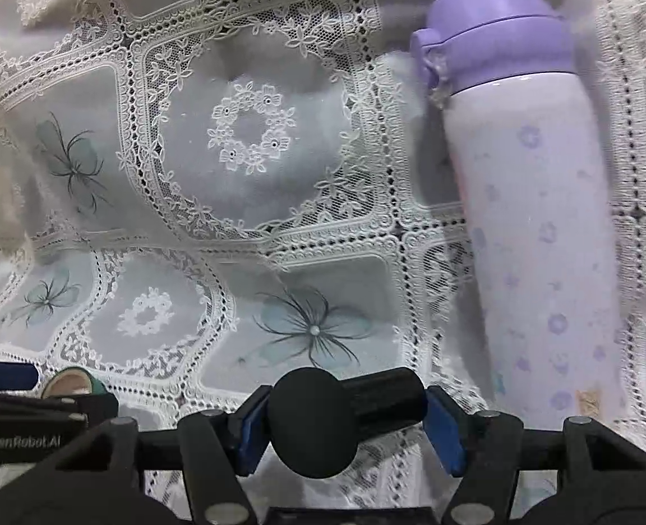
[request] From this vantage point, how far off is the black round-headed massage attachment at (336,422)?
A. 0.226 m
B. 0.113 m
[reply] B. 0.113 m
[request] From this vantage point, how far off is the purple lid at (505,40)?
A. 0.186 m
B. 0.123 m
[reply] B. 0.123 m
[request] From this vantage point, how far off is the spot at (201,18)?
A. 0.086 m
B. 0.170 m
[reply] B. 0.170 m
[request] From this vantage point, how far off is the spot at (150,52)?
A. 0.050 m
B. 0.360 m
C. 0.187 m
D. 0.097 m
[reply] C. 0.187 m
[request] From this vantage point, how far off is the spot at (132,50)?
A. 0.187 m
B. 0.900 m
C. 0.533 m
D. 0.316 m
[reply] A. 0.187 m
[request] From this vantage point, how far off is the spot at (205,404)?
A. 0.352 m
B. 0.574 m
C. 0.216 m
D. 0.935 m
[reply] C. 0.216 m
